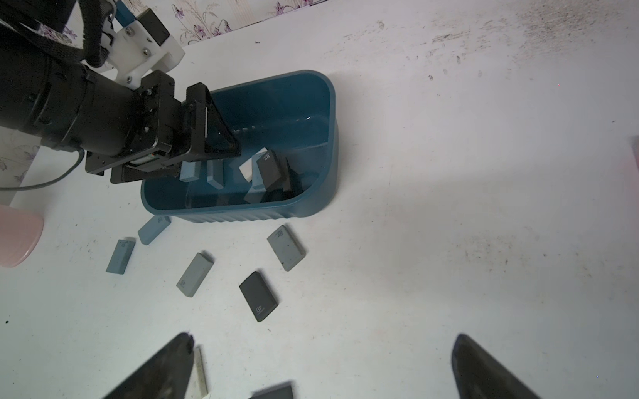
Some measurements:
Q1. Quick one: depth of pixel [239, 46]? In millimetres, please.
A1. 492 mm

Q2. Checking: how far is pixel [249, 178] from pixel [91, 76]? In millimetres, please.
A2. 185 mm

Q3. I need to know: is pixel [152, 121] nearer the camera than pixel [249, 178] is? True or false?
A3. true

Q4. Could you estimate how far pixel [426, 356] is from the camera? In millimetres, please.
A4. 225 mm

